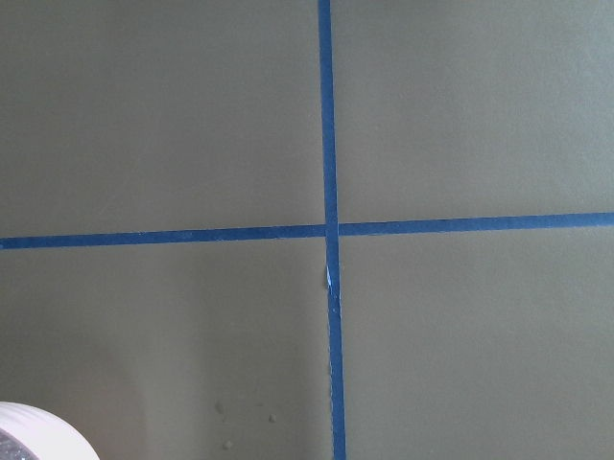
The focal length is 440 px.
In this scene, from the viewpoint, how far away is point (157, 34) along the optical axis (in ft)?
1.25

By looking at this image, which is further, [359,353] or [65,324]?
[65,324]

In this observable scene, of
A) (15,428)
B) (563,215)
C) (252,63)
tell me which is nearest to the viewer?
(15,428)

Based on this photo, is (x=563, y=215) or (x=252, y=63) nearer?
(x=563, y=215)

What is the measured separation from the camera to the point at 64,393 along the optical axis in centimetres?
37.6

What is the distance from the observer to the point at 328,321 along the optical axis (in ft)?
1.17

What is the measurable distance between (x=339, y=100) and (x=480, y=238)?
6.21 inches

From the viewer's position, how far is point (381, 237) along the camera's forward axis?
1.165 ft

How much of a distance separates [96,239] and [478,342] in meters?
0.33

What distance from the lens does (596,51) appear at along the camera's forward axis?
344 millimetres

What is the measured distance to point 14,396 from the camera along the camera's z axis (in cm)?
38.0

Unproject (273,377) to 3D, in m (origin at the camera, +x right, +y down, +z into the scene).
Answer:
(-0.028, 0.120, 0.359)

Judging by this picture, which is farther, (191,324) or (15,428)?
(191,324)

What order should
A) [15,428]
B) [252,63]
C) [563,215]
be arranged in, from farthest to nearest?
1. [252,63]
2. [563,215]
3. [15,428]

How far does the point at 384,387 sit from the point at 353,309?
6.6 cm

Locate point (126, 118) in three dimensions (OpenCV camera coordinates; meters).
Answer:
(-0.156, -0.095, 0.380)

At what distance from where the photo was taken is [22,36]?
1.288 feet

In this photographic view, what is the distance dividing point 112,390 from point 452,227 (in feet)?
1.02

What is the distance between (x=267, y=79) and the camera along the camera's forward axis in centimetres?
36.9

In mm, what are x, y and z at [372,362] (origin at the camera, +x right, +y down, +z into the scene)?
(51, 107, 352)

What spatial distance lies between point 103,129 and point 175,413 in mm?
248

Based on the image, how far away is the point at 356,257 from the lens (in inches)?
14.03

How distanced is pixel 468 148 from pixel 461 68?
6.4cm
